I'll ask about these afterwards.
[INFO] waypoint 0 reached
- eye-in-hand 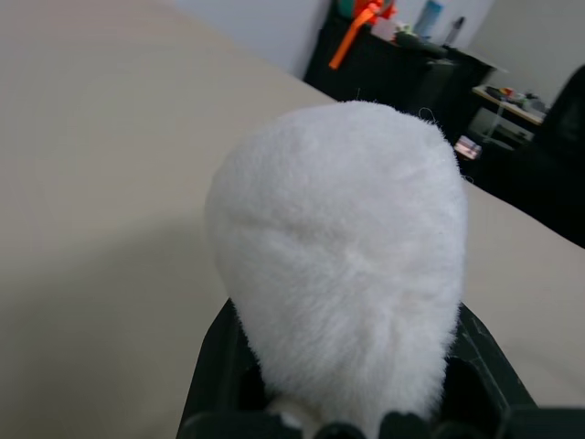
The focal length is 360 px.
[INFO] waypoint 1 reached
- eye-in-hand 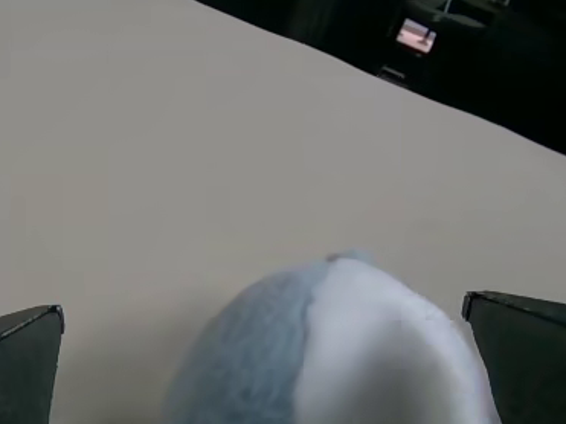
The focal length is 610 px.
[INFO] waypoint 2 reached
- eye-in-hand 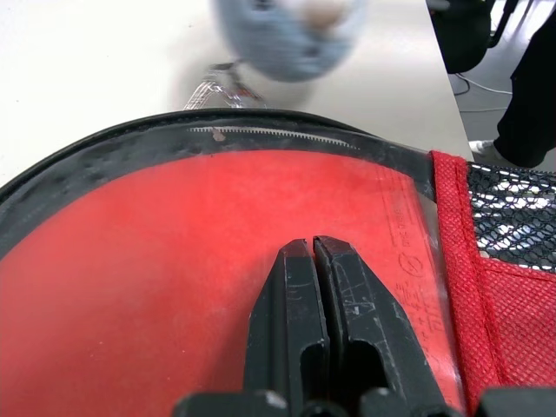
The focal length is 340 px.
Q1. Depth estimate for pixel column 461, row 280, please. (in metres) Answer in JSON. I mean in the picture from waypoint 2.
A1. {"result_m": 0.100}

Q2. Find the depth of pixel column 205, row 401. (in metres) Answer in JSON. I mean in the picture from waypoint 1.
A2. {"result_m": 0.098}

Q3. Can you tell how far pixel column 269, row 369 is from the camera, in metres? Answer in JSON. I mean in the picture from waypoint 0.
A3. {"result_m": 0.061}

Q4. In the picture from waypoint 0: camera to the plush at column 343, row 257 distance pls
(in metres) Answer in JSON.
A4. {"result_m": 0.061}

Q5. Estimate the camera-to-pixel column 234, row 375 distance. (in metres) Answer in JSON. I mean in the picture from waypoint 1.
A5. {"result_m": 0.098}

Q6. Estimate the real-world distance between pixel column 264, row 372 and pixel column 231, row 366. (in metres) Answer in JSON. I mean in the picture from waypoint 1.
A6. {"result_m": 0.007}

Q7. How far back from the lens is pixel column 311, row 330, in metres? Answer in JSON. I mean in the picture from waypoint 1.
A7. {"result_m": 0.101}

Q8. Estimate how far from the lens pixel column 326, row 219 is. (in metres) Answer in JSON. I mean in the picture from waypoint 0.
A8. {"result_m": 0.062}

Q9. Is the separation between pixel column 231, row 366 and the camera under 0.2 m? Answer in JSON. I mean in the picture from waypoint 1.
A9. {"result": true}

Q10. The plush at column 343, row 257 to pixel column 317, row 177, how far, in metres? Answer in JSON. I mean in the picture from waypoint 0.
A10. {"result_m": 0.015}

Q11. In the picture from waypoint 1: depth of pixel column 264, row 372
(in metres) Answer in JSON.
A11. {"result_m": 0.096}

